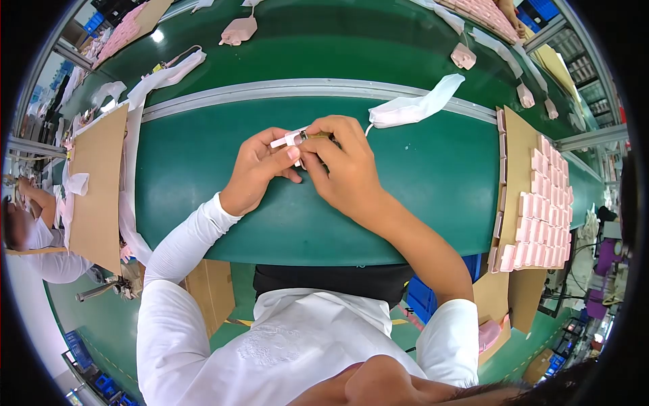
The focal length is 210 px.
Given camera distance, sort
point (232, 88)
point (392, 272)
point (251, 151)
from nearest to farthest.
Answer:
point (251, 151) → point (232, 88) → point (392, 272)

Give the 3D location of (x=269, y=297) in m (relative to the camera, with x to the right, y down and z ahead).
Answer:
(-0.129, 0.241, 0.483)

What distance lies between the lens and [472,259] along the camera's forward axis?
0.571 m

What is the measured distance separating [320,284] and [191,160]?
404mm

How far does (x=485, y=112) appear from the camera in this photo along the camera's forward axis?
0.347 metres

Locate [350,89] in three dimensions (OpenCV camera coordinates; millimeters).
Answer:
(57, -210, 342)

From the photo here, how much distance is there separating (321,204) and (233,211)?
14.2 centimetres

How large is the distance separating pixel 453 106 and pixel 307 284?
21.50 inches

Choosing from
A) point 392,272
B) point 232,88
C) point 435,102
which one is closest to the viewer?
point 435,102

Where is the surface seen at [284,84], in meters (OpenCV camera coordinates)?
(-0.067, -0.220, 0.337)

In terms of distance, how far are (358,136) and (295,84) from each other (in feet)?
0.629

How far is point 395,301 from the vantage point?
50.3 centimetres

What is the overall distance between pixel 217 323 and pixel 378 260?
3.035 ft

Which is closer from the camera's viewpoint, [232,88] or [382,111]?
[382,111]

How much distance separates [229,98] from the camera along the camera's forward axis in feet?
1.083

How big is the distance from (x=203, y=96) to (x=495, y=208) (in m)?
0.683

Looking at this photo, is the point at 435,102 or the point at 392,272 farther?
the point at 392,272

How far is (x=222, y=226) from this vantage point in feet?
0.940

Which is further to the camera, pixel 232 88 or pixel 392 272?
pixel 392 272

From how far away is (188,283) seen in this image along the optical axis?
0.661 meters

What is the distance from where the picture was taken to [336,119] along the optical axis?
0.230 m

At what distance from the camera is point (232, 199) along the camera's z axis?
26.2 cm

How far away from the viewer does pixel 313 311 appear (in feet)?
1.199
